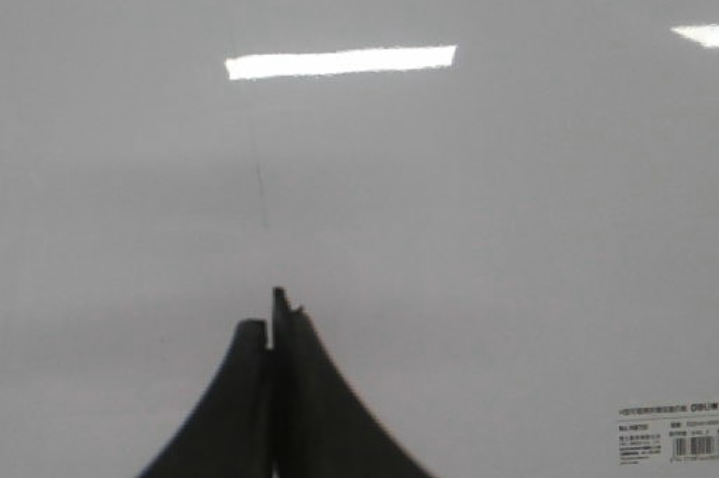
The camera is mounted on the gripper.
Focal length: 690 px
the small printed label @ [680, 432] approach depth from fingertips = 0.159 metres
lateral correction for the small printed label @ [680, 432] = Right
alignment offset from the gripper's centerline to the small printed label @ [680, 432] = 0.184 metres to the right, then 0.147 metres down
